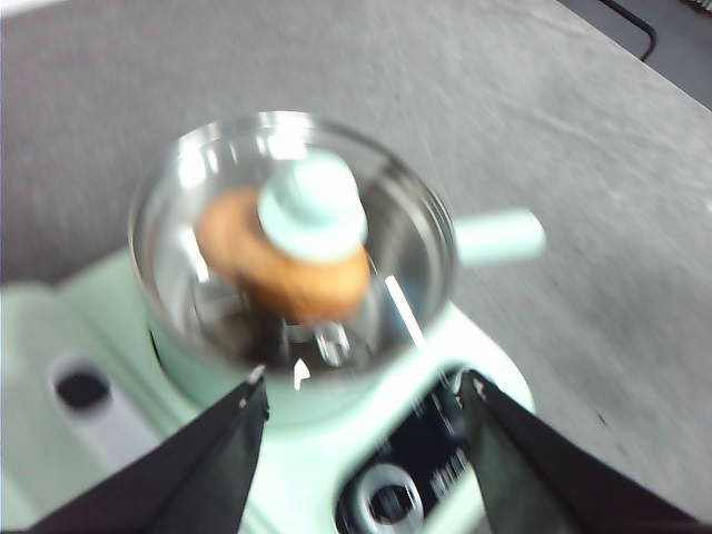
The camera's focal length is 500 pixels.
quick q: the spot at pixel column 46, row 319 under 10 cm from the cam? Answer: No
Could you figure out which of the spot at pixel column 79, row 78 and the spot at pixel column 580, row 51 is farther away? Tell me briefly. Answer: The spot at pixel column 580, row 51 is deeper.
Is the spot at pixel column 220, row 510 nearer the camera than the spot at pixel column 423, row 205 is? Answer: Yes
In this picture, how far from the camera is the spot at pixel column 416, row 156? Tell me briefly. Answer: Roughly 50.1 cm from the viewpoint.
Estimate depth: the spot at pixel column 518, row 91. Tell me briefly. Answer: Maybe 59.6 cm.
